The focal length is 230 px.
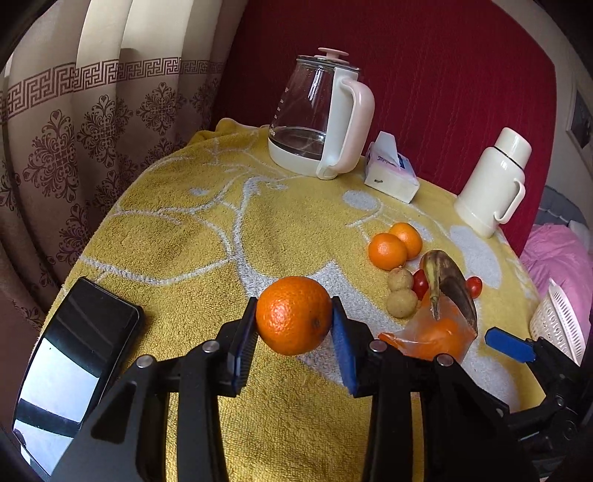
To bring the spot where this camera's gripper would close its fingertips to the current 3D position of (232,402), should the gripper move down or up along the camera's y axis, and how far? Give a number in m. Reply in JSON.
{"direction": "down", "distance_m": 0.061}

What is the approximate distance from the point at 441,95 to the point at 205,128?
982mm

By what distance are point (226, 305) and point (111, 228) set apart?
144 millimetres

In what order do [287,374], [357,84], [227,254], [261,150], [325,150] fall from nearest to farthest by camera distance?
[287,374]
[227,254]
[357,84]
[325,150]
[261,150]

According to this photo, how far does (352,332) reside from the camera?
9.0 centimetres

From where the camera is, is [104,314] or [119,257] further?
[119,257]

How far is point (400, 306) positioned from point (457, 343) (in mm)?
63

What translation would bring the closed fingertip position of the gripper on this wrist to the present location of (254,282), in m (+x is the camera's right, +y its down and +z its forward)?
(-0.032, -0.004, 0.051)

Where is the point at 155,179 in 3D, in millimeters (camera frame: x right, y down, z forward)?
(-166, -78, 229)

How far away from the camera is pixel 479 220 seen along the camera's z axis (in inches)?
14.61

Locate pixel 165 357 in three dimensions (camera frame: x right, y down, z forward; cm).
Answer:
(-8.2, 7.2, 11.6)

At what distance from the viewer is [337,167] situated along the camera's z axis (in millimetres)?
295

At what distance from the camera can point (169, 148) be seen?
542 mm

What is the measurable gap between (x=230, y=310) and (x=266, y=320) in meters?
0.07

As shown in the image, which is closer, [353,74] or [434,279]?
[434,279]

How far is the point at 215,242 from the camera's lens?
19.6 centimetres

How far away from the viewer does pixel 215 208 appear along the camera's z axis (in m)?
0.23

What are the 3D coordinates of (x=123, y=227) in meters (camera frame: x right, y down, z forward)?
(-0.167, -0.017, 0.177)

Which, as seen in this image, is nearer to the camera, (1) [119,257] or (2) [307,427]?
(2) [307,427]

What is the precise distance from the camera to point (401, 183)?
0.35 metres

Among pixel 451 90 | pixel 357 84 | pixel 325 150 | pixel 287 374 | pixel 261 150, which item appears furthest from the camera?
pixel 451 90

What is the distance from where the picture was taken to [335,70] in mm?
239

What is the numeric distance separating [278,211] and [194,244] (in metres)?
0.10

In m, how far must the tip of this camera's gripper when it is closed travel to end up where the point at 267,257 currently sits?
0.08

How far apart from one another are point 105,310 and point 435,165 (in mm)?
1059

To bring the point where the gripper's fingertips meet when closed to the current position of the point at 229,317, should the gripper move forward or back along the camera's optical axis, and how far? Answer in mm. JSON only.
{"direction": "forward", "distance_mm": 23}

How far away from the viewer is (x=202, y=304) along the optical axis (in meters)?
0.15
